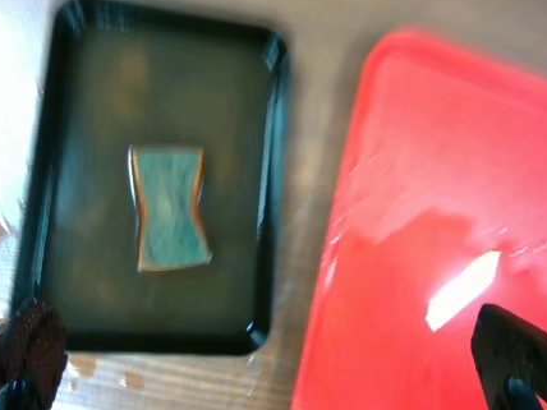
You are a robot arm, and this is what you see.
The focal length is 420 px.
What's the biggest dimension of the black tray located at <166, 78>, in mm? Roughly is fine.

283

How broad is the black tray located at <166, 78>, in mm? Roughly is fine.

199

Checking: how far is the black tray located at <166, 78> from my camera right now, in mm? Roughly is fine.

351

